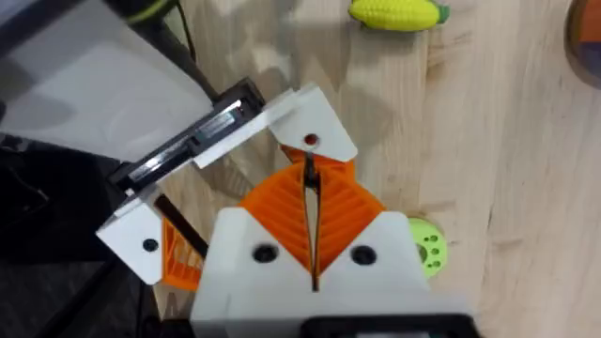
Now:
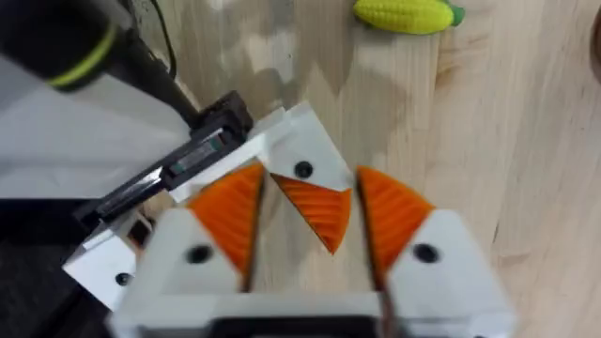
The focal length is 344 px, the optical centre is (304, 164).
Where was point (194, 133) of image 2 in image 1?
[216, 105]
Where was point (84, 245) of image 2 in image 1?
[116, 213]
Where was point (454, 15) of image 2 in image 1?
[440, 13]
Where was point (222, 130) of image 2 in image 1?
[239, 102]
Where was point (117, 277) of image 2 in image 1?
[144, 243]
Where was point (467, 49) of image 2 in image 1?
[453, 45]
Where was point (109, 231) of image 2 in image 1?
[138, 199]
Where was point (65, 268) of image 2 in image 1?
[98, 233]
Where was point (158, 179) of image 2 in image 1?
[184, 147]
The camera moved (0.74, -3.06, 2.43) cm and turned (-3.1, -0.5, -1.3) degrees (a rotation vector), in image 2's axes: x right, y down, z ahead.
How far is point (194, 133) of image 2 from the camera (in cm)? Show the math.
Same point in image 1: (216, 105)
Lens distortion: small
With the camera's turn undone = (216, 105) rotated by (3.1, 0.5, 1.3) degrees = (220, 84)
Disparity in y = 84 - 133 = -49 px
Pixels from centre = 84 - 164 = -80 px
Depth = (focal length * move down - pixels from centre * move ahead) / disparity = (344 * (-3.06) - (-80) * 2.43) / (-49) = (-1052.64 - (-194.4)) / (-49) = -858.24 / (-49) = 17.5 cm
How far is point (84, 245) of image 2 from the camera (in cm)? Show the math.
Same point in image 1: (116, 213)
Lens distortion: small
With the camera's turn undone = (116, 213) rotated by (3.1, 0.5, 1.3) degrees = (120, 190)
Disparity in y = 190 - 245 = -55 px
Pixels from centre = 190 - 164 = 26 px
Depth = (focal length * move down - pixels from centre * move ahead) / disparity = (344 * (-3.06) - 26 * 2.43) / (-55) = (-1052.64 - 63.18) / (-55) = -1115.82 / (-55) = 20.3 cm
